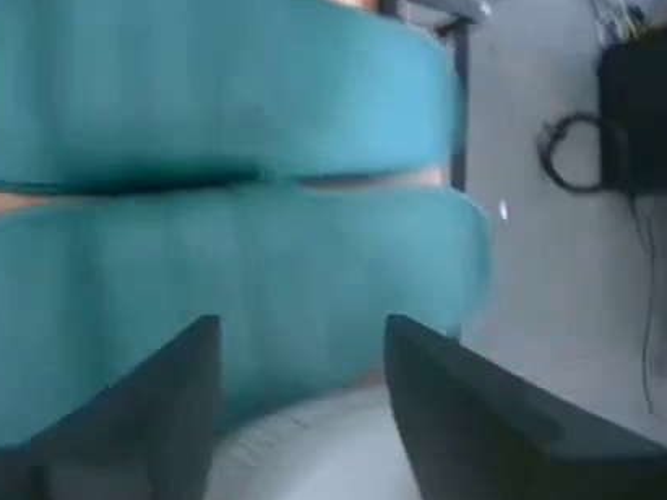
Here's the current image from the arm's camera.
Input: What's the depth of the spot at pixel (182, 68) in this frame (cm)? Round it. Answer in a sentence.
Output: The camera is separated from the spot at pixel (182, 68) by 18 centimetres.
Input: Estimate depth: the spot at pixel (247, 361). (in cm) Round it. Answer in a sentence.
Output: In this image, the depth of the spot at pixel (247, 361) is roughly 18 centimetres.
Input: am i right that the spot at pixel (13, 288) is further from camera than the spot at pixel (502, 155)
Output: no
Input: What is the depth separation between the spot at pixel (336, 182) and the spot at pixel (633, 226), the farther of the two (cm)? Round it. Answer in a sentence.
Output: The depth offset of the spot at pixel (633, 226) relative to the spot at pixel (336, 182) is 210 centimetres.
Input: In this picture, how far from the camera is the spot at pixel (653, 299) (cm)? Round it. Answer in a sentence.
Output: The range from the camera to the spot at pixel (653, 299) is 239 centimetres.
Input: Quick check: how far is the spot at pixel (336, 182) from the spot at pixel (247, 361) (cm)? Round it. Answer in a sentence.
Output: The spot at pixel (336, 182) and the spot at pixel (247, 361) are 10 centimetres apart.
